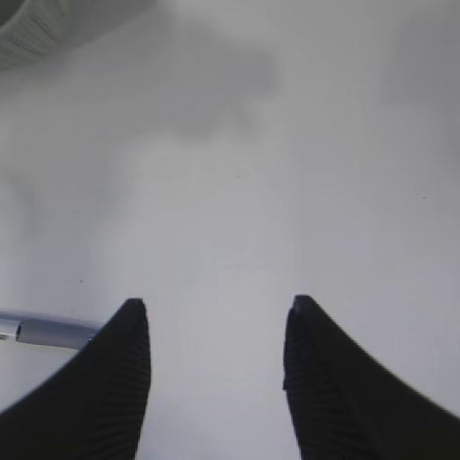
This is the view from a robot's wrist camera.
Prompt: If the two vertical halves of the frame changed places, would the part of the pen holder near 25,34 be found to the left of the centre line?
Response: No

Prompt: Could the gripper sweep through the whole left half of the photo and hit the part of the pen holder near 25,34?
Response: Yes

